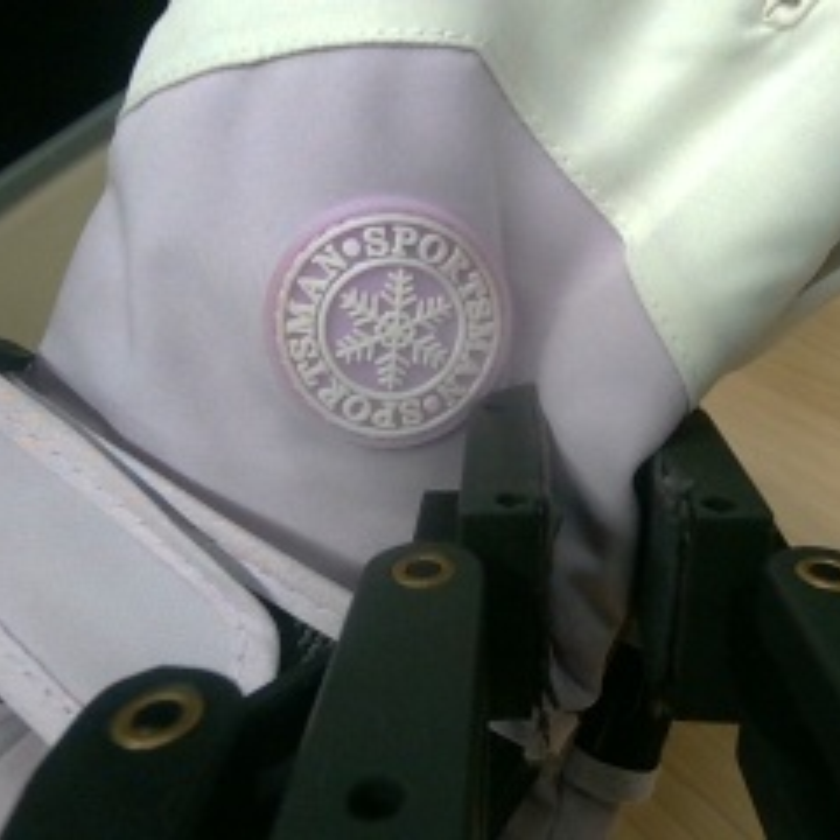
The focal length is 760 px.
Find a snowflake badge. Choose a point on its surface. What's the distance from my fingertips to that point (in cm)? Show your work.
Where the fingertips would meet: at (566, 463), depth ≈ 11.2 cm
Snowflake badge: at (390, 299), depth ≈ 8.9 cm
Ahead = object depth − fingertip depth = 8.9 − 11.2 = -2.3 cm
Right of the fingertips ≈ -2.2 cm
Down from the fingertips ≈ -2.1 cm
Distance = √(ahead² + right² + down²) = √((-2.3)² + (-2.2)² + (-2.1)²) = 3.8 cm
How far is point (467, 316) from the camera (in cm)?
9.1
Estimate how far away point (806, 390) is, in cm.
28.6
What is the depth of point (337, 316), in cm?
8.9
